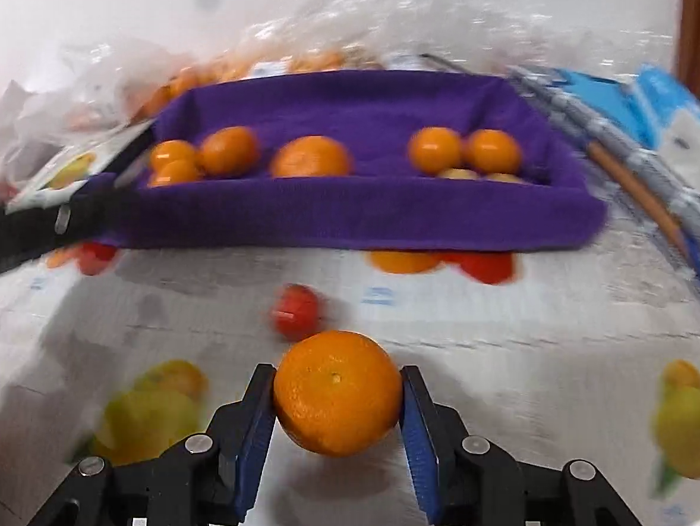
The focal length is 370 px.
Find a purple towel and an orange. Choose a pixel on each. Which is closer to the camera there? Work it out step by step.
Purple towel: at (384, 205), depth ≈ 17.5 cm
Orange: at (338, 388), depth ≈ 10.1 cm
Depths: 10.1 < 17.5
Closer: orange
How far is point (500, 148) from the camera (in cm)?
20.2
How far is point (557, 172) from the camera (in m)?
0.192
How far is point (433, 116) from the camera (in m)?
0.285
